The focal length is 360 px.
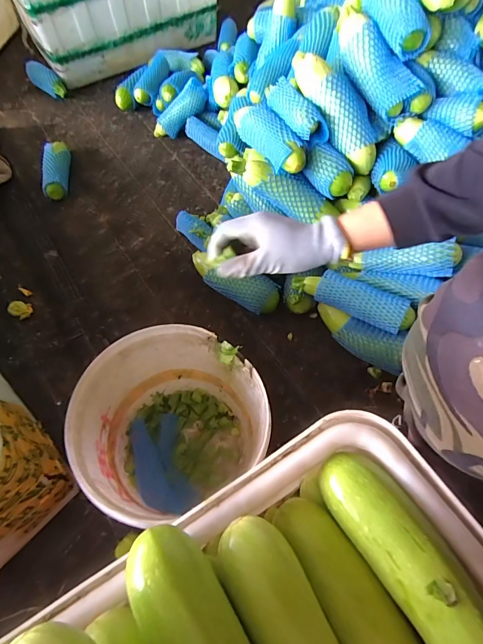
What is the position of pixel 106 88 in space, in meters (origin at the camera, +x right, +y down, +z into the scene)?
(-0.473, -0.817, 1.271)

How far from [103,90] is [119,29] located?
193 mm

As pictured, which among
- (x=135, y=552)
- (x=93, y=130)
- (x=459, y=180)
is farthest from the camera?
(x=93, y=130)

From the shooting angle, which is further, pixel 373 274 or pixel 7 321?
pixel 7 321

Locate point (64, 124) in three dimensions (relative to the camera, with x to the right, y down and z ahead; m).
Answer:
(-0.573, -0.640, 1.175)

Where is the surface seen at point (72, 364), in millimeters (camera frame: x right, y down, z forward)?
(-362, 90, 778)

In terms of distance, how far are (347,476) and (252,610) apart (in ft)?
0.41

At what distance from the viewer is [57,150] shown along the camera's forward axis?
40.87 inches

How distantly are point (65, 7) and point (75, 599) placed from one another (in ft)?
4.78

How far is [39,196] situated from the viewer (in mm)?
997

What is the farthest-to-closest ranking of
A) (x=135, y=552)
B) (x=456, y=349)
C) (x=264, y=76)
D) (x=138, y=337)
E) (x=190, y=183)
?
(x=190, y=183), (x=264, y=76), (x=138, y=337), (x=135, y=552), (x=456, y=349)

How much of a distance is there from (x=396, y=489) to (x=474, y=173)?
30.9 cm

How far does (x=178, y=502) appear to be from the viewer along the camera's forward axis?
0.61 m

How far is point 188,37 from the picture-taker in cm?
132.8

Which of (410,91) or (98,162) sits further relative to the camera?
(98,162)

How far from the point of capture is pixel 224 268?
0.43 metres

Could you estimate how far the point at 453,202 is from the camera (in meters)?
0.37

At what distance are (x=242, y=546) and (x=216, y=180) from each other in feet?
3.12

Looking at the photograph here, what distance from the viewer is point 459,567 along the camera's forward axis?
28.2 centimetres

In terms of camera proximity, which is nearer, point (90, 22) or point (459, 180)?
point (459, 180)

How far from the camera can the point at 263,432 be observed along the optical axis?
0.48 m

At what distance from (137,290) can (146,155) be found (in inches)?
18.37

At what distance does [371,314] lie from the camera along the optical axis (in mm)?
691
